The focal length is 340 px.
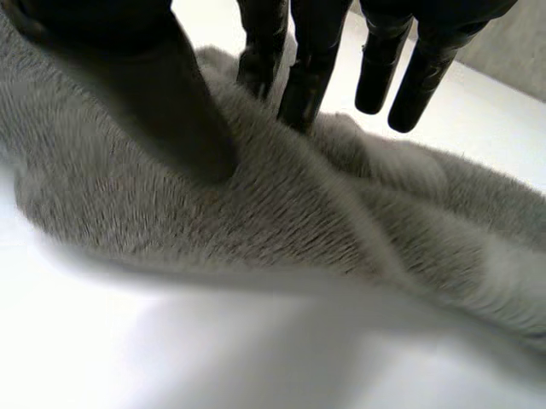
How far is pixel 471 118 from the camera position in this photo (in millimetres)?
476

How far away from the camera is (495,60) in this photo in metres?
0.598

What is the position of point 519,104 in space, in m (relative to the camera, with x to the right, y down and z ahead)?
(0.403, -0.157, 0.537)

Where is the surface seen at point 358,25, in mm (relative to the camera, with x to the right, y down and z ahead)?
(180, -359, 677)

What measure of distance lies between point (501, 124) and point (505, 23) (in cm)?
23.1

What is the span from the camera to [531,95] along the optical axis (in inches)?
22.43

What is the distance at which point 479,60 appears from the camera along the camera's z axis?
0.616 metres

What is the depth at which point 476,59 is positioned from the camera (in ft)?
2.033

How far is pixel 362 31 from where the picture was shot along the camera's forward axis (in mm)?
654

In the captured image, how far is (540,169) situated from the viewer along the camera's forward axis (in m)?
0.414

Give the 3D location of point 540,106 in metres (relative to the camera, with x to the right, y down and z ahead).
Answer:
(0.439, -0.154, 0.540)

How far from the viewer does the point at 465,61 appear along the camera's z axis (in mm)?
633

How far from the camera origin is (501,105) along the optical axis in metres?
0.522
